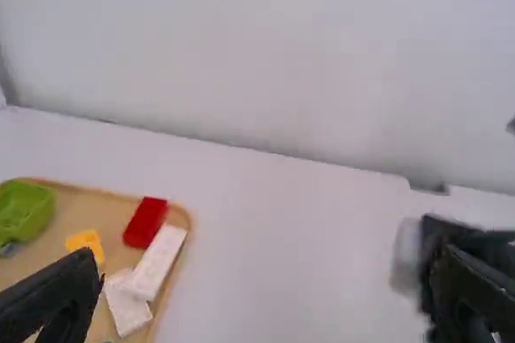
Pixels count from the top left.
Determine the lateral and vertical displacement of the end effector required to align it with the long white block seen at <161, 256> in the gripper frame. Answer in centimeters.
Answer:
It's 11.6 cm left and 21.3 cm down.
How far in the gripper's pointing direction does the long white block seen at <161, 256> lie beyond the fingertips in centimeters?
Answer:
Close to 21.6 cm.
